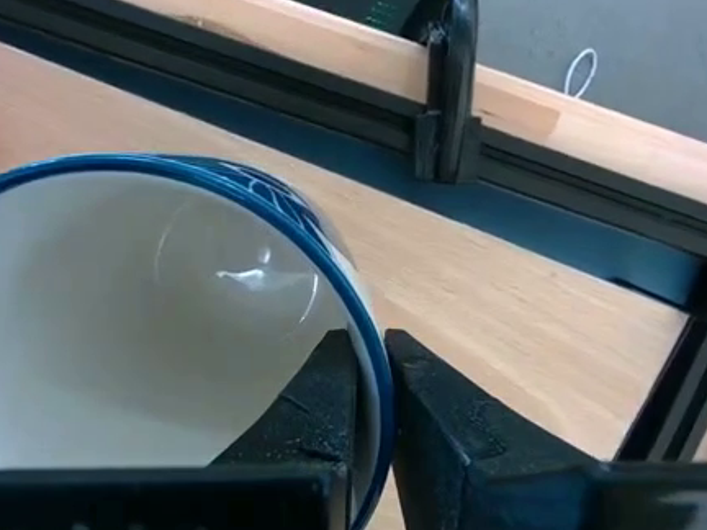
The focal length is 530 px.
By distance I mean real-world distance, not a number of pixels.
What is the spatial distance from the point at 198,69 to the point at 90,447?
0.492ft

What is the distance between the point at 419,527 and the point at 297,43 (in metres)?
0.195

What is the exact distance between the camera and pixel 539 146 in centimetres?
21.9

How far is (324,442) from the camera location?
0.062 m

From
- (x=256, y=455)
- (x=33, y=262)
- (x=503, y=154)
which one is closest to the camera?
(x=256, y=455)

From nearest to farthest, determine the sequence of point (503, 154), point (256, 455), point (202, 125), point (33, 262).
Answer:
point (256, 455), point (33, 262), point (202, 125), point (503, 154)

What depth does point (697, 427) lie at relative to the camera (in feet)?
0.777

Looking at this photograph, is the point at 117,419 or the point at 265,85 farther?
the point at 265,85

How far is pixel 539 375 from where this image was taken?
0.205 metres

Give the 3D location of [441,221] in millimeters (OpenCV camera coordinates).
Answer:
(31, -16, 194)

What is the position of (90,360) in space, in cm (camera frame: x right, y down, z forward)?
(-6.3, 2.3, 12.3)

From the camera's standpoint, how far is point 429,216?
194 mm

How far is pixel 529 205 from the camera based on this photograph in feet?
0.739

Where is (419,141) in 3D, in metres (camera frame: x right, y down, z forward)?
(0.026, -0.048, 0.211)

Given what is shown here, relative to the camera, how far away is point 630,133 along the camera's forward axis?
0.777ft

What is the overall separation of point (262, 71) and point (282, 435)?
0.180 meters

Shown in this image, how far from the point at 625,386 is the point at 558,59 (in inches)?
40.83

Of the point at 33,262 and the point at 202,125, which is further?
the point at 202,125

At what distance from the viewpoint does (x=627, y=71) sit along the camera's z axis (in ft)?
3.579

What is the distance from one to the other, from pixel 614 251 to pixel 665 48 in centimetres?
108.3

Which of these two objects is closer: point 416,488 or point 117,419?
point 416,488

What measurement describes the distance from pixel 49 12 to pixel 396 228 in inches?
6.31

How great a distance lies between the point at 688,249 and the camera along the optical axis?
22.7cm
